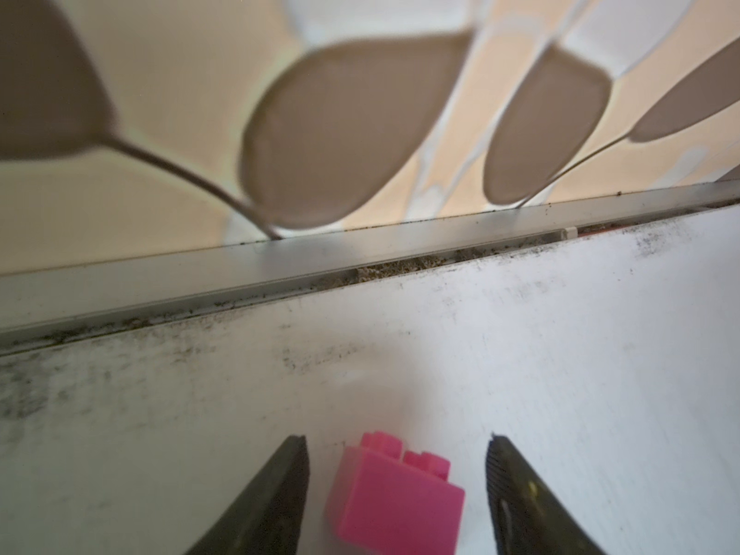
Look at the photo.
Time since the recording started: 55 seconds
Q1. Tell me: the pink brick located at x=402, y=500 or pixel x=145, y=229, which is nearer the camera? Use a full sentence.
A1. Between the pink brick located at x=402, y=500 and pixel x=145, y=229, the lens is nearest to the pink brick located at x=402, y=500.

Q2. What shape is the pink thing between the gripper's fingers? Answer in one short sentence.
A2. It is a blocky, box-like shape with small round studs on one side.

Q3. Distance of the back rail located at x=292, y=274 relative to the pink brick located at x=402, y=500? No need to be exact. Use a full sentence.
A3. Measured point to point, the pink brick located at x=402, y=500 and the back rail located at x=292, y=274 are 4 inches apart.

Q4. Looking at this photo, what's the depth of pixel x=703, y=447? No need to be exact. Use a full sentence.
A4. Pixel x=703, y=447 sits 6 inches from the camera.

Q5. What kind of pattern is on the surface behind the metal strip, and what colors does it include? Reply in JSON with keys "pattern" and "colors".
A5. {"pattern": "leaves on stems", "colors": ["brown", "white", "beige"]}

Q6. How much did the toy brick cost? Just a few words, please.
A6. Can't tell from the photo.

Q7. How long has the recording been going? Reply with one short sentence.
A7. The recording has been going for 55 seconds.

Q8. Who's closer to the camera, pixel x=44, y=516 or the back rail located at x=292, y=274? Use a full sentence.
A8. Measured from the camera, the closer of pixel x=44, y=516 and the back rail located at x=292, y=274 is pixel x=44, y=516.

